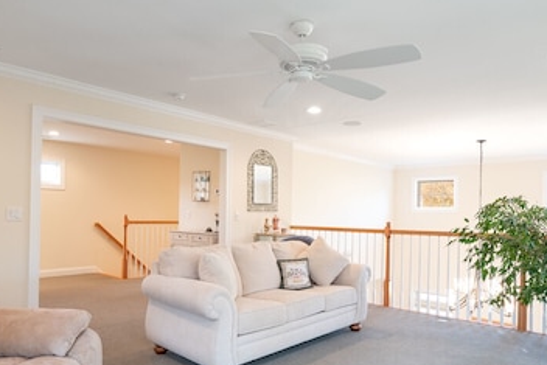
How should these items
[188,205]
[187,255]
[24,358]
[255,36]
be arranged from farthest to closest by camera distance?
1. [188,205]
2. [187,255]
3. [255,36]
4. [24,358]

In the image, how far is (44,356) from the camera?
74.1 inches

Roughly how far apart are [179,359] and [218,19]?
2.65m

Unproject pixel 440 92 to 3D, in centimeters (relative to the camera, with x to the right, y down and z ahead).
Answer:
(173, -91, 447)

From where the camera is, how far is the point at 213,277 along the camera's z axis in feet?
10.5

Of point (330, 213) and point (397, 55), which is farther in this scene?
point (330, 213)

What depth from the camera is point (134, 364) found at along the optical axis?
10.1ft

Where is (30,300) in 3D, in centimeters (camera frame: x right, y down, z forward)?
(-234, 114, 365)

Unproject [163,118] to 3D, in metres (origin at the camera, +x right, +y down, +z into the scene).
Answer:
(-1.37, -0.76, 5.03)

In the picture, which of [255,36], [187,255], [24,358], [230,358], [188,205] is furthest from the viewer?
[188,205]

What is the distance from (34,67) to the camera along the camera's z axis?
374 centimetres

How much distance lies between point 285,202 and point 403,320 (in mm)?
2821

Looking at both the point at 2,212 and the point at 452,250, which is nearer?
the point at 2,212

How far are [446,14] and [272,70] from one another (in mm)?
1393

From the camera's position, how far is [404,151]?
8.43 metres

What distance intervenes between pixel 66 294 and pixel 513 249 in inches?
220

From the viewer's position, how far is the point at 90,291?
5.89 metres

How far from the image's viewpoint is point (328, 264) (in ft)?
13.8

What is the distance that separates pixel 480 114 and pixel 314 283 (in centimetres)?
312

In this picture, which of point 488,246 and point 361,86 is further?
point 488,246

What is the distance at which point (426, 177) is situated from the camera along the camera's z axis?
10074 millimetres

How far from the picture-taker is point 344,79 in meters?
3.02

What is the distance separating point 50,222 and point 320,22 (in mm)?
6333
